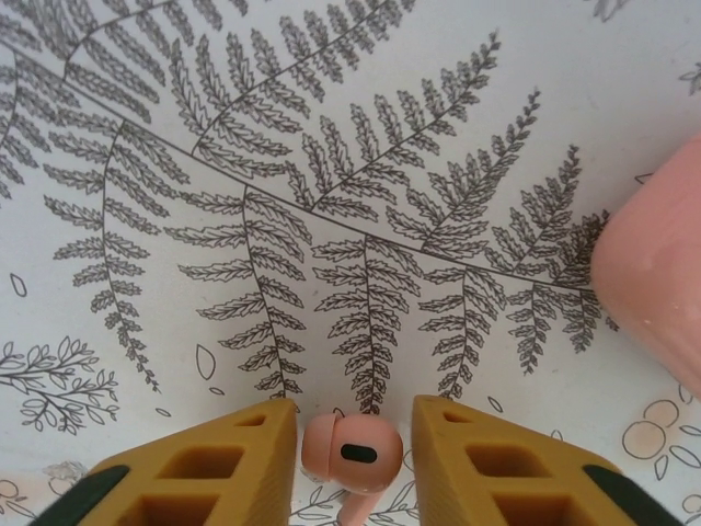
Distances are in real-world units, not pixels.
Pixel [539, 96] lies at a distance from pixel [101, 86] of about 8.0 cm.
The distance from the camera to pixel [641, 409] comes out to 9.8 cm.
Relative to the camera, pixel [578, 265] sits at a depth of 8.8 cm.
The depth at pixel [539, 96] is 7.9 cm.
